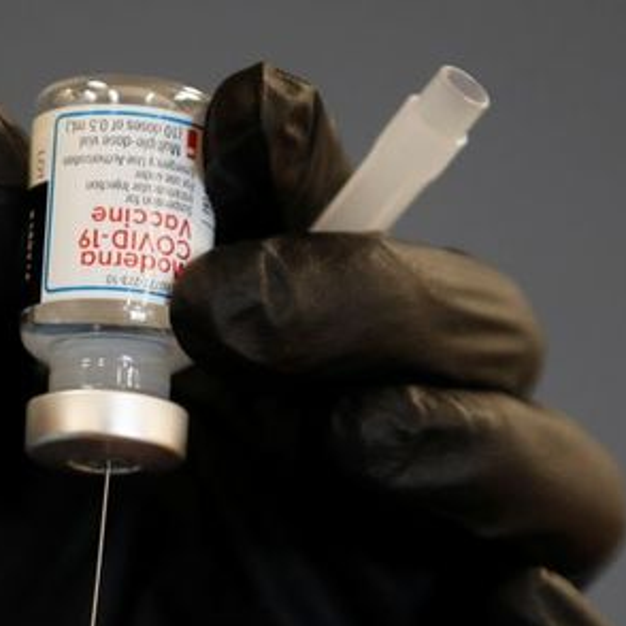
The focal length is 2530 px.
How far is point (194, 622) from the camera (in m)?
0.41
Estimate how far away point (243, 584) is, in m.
0.40
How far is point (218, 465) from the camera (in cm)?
39.1
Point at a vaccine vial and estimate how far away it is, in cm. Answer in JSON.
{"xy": [111, 267], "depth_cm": 30.3}
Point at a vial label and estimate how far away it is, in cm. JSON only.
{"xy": [116, 203], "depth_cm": 30.4}
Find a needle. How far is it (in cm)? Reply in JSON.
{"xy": [99, 558], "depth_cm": 32.4}
